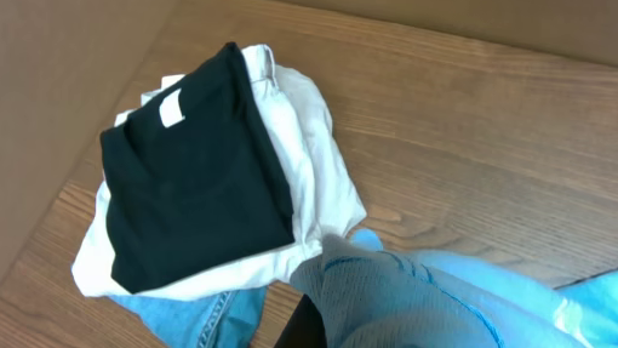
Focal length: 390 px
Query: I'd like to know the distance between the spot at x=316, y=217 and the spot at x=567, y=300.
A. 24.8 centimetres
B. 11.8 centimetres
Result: A.
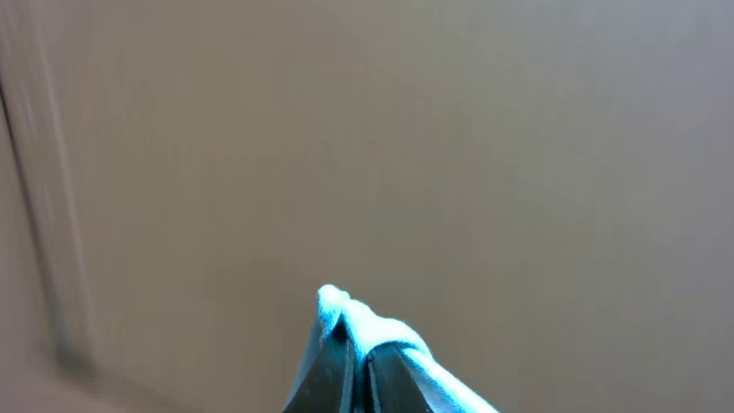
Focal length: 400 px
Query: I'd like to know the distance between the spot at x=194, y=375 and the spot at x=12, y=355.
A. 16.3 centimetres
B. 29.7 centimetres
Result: B.
